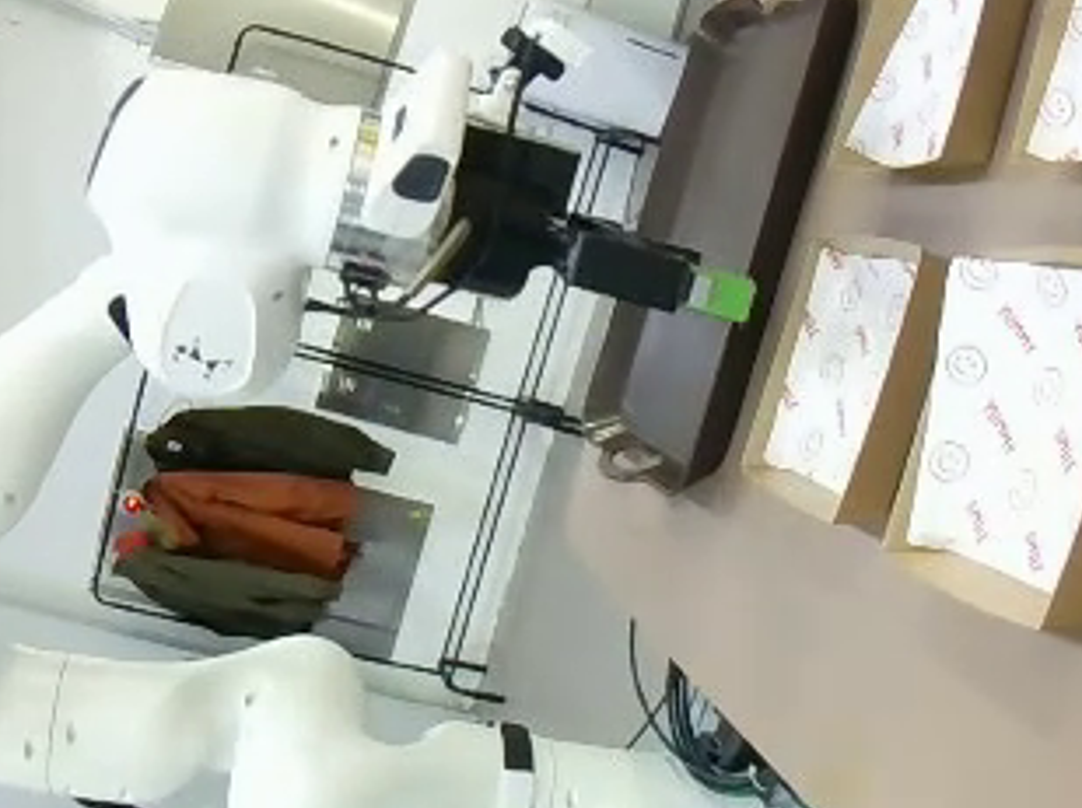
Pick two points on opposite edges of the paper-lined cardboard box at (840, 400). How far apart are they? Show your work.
Actual size ≈ 15.1 cm
Edge pixels: (809, 512), (885, 243)
Apparent size = √((885 - 809)² + (512 - 243)²) = 280 px
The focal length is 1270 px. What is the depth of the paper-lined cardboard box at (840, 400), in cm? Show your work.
Distance from the camera = focal length · actual size / apparent size = 1270 · 15.1 / 280 = 68.5 cm
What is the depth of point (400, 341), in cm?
418.5
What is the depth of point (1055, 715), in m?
0.463
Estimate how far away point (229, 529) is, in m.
3.924
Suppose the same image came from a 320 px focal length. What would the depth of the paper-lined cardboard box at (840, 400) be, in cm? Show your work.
Distance from the camera = focal length · actual size / apparent size = 320 · 15.1 / 280 = 17.3 cm
